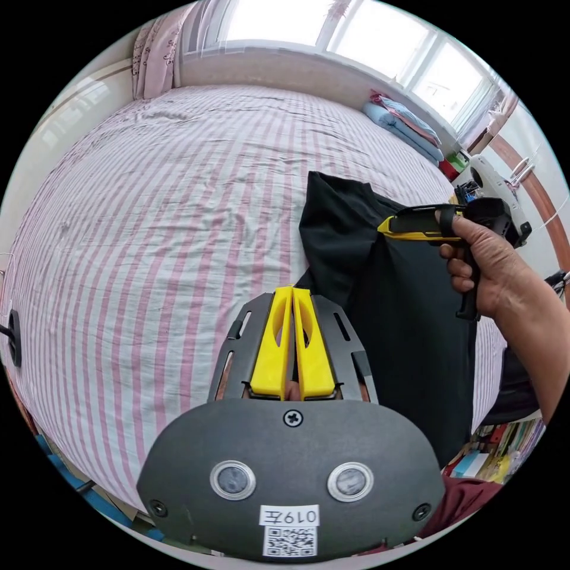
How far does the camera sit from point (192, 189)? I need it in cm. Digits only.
23.8

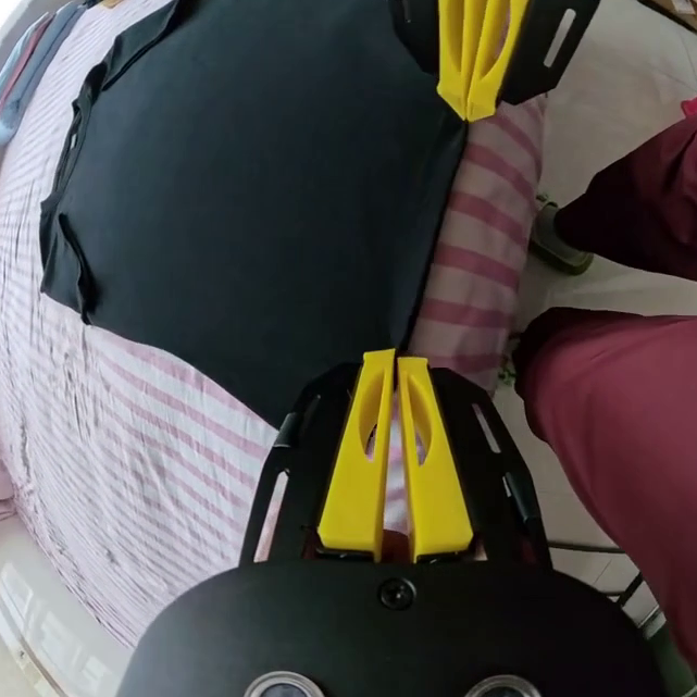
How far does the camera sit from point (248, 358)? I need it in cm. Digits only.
23.5

